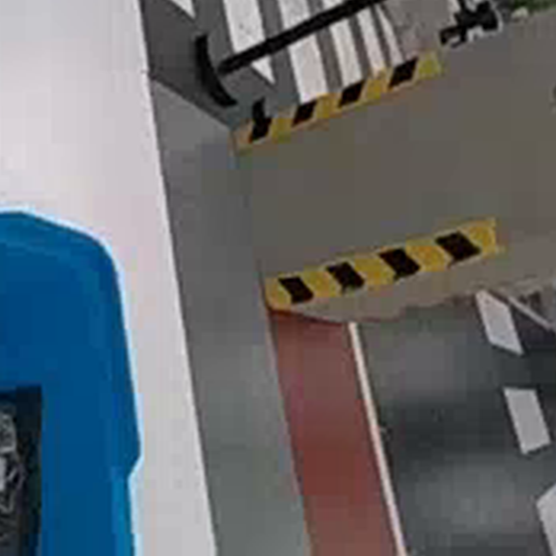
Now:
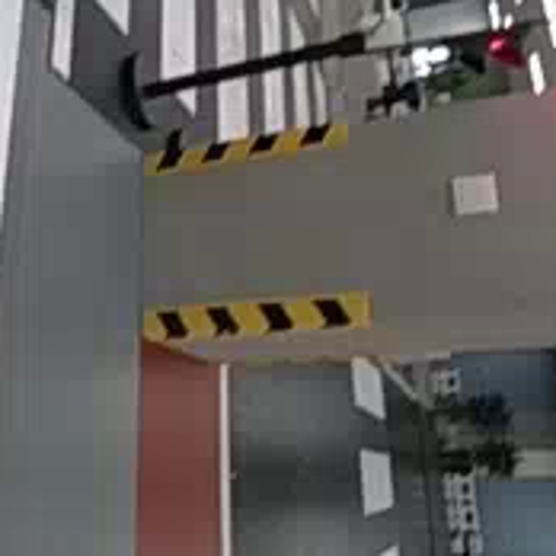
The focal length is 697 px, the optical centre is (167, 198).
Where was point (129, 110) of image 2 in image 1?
[209, 89]
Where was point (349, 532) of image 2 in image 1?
[512, 475]
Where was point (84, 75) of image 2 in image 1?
[161, 64]
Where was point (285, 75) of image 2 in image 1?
[352, 24]
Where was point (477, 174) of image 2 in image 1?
out of view
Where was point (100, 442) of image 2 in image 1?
[251, 415]
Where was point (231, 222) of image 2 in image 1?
[335, 178]
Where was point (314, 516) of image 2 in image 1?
[472, 461]
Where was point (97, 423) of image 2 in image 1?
[244, 397]
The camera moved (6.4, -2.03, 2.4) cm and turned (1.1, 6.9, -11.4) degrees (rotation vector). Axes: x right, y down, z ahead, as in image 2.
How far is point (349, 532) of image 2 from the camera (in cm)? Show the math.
In image 1: (512, 475)
Lens distortion: small
With the camera's turn undone = (512, 475) rotated by (-1.1, -6.9, 11.4) degrees = (357, 530)
Shift in x = 357 - 349 = 8 px, too small to triangulate
Depth by eye ≈ 534.5 cm
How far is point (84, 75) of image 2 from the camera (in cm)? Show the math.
In image 1: (161, 64)
Lens distortion: small
With the camera's turn undone = (161, 64) rotated by (-1.1, -6.9, 11.4) degrees = (103, 70)
Shift in x = 103 - 84 = 19 px
Pixels from centre = 103 - 167 = -64 px
Depth = (focal length * move right - pixels from centre * move ahead) / shift = (697 * 6.4 - (-64) * 2.4) / 19 = (4460.8 - (-153.6)) / 19 = 4614.4 / 19 = 242.9 cm
